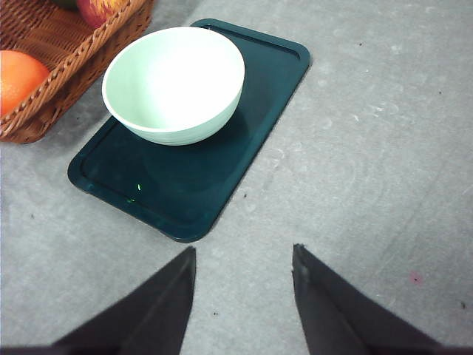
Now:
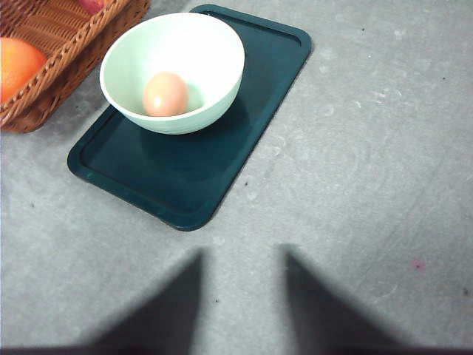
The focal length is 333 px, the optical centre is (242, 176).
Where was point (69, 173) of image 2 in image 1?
[69, 184]
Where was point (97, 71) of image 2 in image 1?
[98, 83]
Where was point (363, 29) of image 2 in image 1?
[360, 44]
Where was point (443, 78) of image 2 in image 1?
[439, 93]
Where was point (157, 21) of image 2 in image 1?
[158, 34]
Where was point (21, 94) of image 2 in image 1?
[23, 106]
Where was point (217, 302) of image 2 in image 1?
[216, 314]
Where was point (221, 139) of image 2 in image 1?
[220, 151]
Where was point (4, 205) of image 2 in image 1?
[4, 216]
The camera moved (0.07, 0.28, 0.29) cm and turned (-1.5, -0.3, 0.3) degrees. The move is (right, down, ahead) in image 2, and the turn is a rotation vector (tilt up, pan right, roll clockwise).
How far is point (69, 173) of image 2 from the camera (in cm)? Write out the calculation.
Match in image 1: (69, 184)
Lens distortion: small
With the camera's turn undone = (69, 184) rotated by (1.5, 0.3, -0.3) degrees = (71, 176)
Shift in y = 176 − 173 = 3 px, too small to triangulate
Depth ≈ 33.3 cm
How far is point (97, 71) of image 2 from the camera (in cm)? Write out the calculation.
Match in image 1: (98, 83)
Lens distortion: small
With the camera's turn undone = (98, 83) rotated by (1.5, 0.3, -0.3) degrees = (98, 75)
Shift in y = 75 − 71 = 4 px, too small to triangulate
Depth ≈ 39.6 cm
